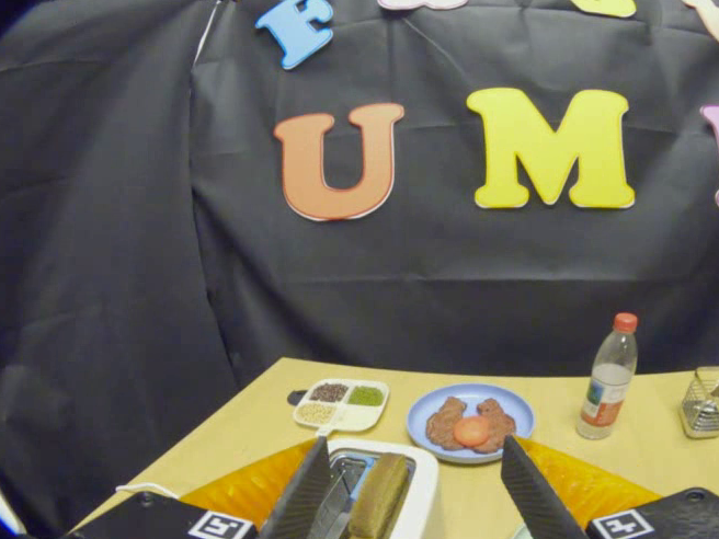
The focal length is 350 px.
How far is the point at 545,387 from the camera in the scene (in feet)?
1.883

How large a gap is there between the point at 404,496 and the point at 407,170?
70.5cm

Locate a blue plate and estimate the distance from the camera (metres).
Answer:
(471, 422), 0.478 metres

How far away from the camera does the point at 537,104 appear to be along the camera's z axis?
2.005 ft

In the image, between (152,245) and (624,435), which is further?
(152,245)

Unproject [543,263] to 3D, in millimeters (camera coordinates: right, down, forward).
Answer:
(387, -19, 679)

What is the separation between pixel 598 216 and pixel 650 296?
247 millimetres

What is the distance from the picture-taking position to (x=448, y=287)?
0.754m

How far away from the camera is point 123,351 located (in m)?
0.687

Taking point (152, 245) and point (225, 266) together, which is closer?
point (152, 245)

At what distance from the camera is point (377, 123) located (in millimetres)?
748

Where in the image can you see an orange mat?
(595, 485)

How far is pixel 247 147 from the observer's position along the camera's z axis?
824 millimetres

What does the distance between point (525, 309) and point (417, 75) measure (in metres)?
0.664

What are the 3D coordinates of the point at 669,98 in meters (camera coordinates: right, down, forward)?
(0.670, -0.482, 0.464)

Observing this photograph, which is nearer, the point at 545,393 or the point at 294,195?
the point at 545,393

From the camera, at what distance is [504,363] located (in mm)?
742

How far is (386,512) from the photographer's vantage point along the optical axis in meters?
0.176

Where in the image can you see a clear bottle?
(608, 379)

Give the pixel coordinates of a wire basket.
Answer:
(710, 401)

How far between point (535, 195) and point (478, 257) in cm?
20.2
